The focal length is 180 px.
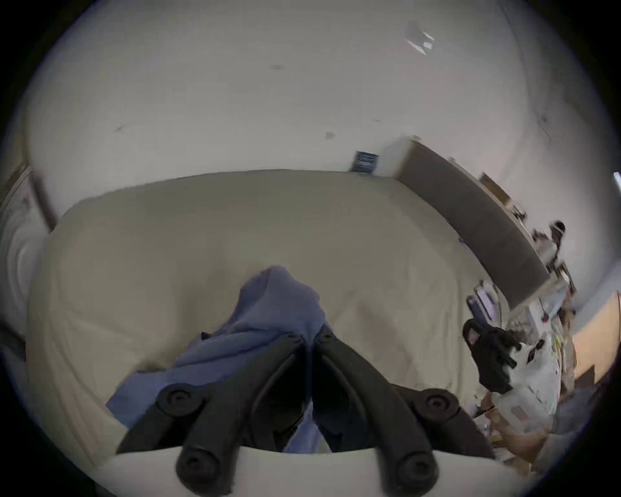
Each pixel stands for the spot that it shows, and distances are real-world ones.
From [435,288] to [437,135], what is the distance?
130.7 centimetres

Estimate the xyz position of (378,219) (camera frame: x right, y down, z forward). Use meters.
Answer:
(0.270, -0.117, 0.691)

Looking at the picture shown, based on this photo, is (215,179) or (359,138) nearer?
(215,179)

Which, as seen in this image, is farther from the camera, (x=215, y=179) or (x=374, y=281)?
(x=215, y=179)

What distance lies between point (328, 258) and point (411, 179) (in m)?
0.920

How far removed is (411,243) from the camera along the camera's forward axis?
64.4cm

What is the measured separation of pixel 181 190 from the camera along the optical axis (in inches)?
22.27

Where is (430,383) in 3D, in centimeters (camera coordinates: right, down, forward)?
(29.9, 33.5, 31.3)

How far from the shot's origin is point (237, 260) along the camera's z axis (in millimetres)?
424

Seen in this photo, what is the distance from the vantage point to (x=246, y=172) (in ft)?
2.402

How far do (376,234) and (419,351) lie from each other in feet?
1.342

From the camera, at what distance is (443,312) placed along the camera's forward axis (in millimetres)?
463

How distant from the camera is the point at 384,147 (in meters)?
1.005

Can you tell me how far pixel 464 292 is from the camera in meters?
0.542

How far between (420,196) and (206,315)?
119.5cm

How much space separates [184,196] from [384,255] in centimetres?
72.1

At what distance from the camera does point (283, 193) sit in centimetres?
66.7

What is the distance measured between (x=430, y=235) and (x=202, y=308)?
88.0 centimetres

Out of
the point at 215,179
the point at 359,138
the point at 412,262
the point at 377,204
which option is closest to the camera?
the point at 412,262

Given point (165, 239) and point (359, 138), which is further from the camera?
point (359, 138)

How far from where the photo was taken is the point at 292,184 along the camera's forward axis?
2.413 ft

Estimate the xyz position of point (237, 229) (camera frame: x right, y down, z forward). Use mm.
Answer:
(-208, -55, 492)

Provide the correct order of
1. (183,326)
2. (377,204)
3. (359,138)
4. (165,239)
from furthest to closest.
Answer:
(359,138) > (377,204) > (165,239) > (183,326)
